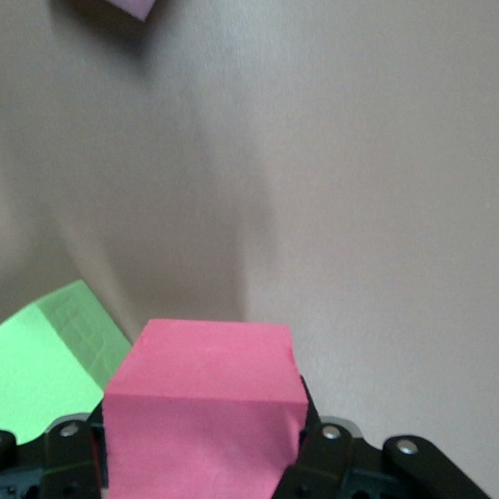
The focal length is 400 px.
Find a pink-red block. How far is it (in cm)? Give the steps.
Location: (205, 405)
Endpoints: (104, 409), (306, 409)
Size in the image = 306 - 104 = 202 px
Real size ≈ 5.8 cm
Distance from the camera = focal length * real size / size in the image = 400 * 5.8 / 202 = 11.5 cm
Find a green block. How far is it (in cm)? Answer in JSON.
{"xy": [43, 368], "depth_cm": 18.1}
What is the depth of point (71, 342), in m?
0.185
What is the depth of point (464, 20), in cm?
22.1
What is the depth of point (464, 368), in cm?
24.4
